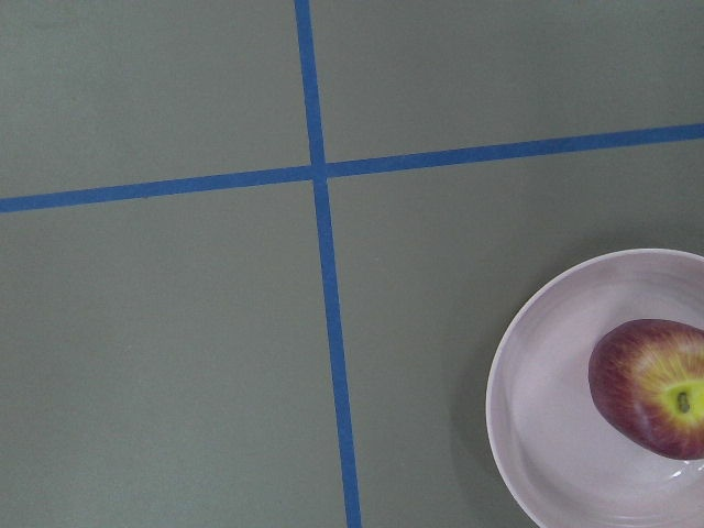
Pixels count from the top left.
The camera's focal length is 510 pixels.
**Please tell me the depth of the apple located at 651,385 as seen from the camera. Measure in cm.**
Maybe 27.3 cm.

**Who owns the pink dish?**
I can't tell who owns it from the photo.

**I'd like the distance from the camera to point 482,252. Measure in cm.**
Depth: 34.8 cm.

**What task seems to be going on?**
It looks like fruit is being put into or taken out of a pink dish, though the photo doesn't show which.

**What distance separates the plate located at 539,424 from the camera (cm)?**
Around 34.2 cm.

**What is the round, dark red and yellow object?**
An apple, possibly a toy one

